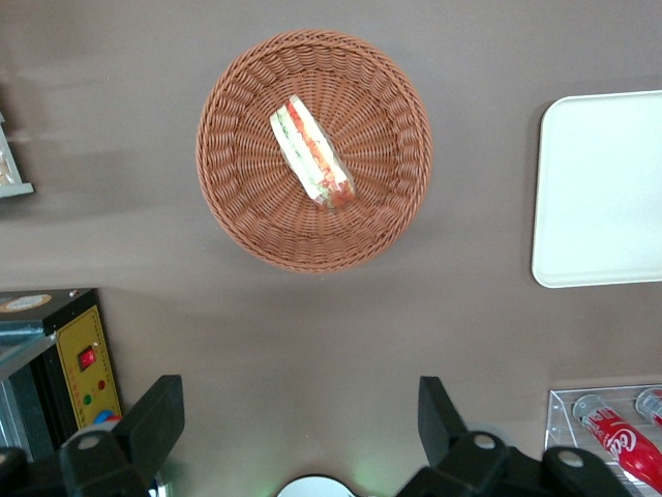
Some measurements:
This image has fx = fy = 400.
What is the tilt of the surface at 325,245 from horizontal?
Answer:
50°.
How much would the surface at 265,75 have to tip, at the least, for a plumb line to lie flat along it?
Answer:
33°.
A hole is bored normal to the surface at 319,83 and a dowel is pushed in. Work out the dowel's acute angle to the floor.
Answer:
88°.
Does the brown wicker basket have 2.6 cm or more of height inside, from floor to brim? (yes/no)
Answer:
Yes.
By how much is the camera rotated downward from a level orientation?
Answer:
76°.
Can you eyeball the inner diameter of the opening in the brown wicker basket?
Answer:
27.5 cm.
